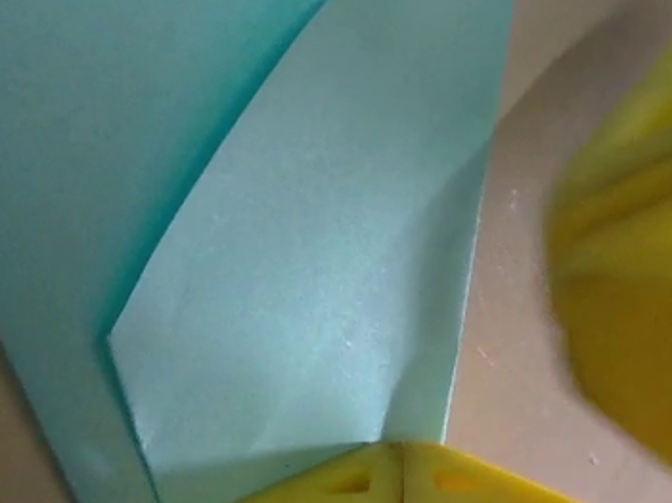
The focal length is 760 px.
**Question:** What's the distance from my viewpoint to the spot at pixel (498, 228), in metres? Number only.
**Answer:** 0.098

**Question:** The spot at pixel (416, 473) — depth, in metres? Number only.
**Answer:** 0.082

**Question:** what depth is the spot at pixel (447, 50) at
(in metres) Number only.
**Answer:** 0.082

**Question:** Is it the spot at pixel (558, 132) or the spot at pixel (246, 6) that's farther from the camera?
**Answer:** spot at pixel (558, 132)

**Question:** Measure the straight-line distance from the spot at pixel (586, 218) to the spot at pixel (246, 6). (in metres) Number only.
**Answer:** 0.034

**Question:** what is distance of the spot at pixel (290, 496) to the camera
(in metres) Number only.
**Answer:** 0.079

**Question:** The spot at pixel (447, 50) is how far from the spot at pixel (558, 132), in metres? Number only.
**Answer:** 0.028

